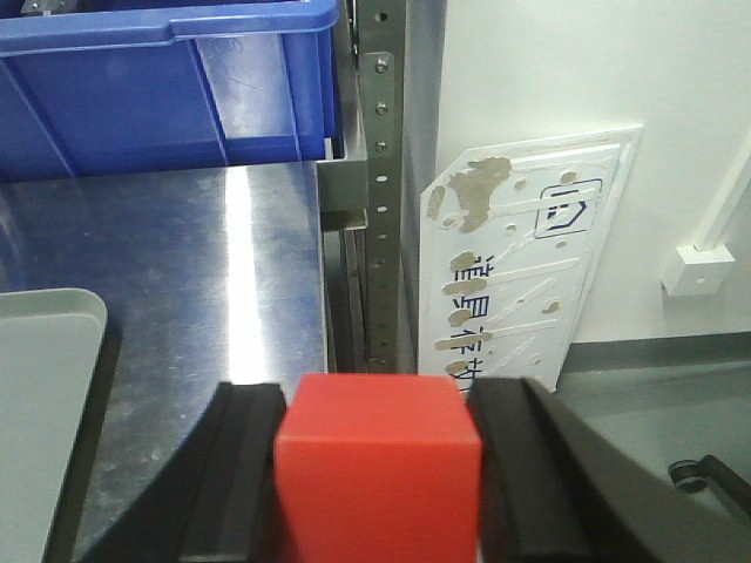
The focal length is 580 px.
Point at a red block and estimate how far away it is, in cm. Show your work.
Position in the image: (378, 469)
Endpoints: (275, 467), (481, 467)
Apparent size = 481 − 275 = 206 px
Real size ≈ 3.2 cm
Depth = focal length × real size / apparent size = 580 × 3.2 / 206 = 9.0 cm
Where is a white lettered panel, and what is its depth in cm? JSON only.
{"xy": [527, 259], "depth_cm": 92.0}
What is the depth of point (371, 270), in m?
0.817
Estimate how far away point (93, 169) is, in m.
0.506
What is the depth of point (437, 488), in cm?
9.3
